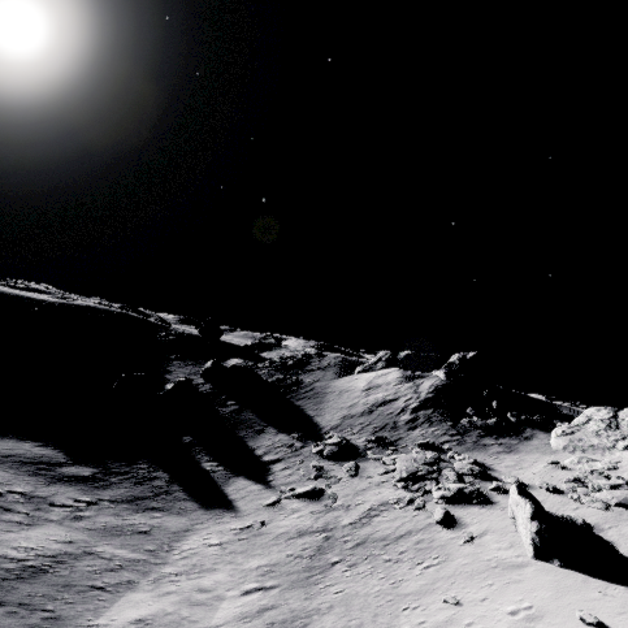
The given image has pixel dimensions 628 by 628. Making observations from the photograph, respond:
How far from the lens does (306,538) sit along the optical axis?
67.7ft

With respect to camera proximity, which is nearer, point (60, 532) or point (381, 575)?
point (381, 575)

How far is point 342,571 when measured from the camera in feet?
58.8

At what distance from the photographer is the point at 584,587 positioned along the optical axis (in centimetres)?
1424

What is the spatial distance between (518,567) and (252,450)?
19394 millimetres

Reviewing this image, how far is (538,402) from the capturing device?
35.5 meters

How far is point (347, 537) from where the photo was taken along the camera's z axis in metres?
20.3

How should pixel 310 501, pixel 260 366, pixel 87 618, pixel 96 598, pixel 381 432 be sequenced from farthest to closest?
pixel 260 366
pixel 381 432
pixel 310 501
pixel 96 598
pixel 87 618

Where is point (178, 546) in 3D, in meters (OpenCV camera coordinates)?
(-6.25, 10.93, 20.60)

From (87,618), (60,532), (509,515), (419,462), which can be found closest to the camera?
(87,618)

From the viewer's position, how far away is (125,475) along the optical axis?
26650 millimetres

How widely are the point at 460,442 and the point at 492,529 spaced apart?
10229 mm

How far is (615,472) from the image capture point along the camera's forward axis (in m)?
21.9

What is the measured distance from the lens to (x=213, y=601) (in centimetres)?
1664

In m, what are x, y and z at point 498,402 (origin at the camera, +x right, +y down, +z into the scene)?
(14.89, 7.21, 33.29)

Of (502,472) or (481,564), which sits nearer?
(481,564)

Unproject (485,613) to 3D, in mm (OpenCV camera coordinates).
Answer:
(5677, 9840, 14118)

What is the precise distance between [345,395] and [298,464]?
10787 mm

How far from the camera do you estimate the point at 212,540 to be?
21046mm

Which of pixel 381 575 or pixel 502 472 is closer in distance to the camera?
pixel 381 575

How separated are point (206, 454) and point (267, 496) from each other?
24.0ft

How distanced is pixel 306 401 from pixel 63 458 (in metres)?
18.8

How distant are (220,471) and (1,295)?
4707cm
